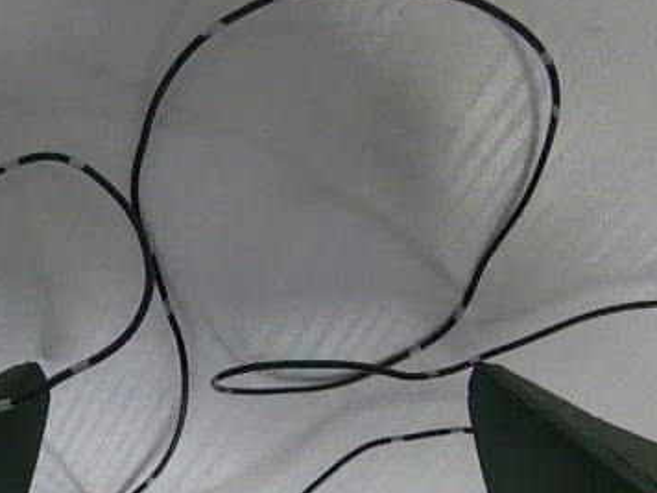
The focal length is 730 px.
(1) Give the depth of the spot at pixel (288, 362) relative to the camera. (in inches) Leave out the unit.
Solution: 6
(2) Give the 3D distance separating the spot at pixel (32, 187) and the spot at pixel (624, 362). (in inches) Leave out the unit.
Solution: 5
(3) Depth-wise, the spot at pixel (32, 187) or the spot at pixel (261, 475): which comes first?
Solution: spot at pixel (32, 187)
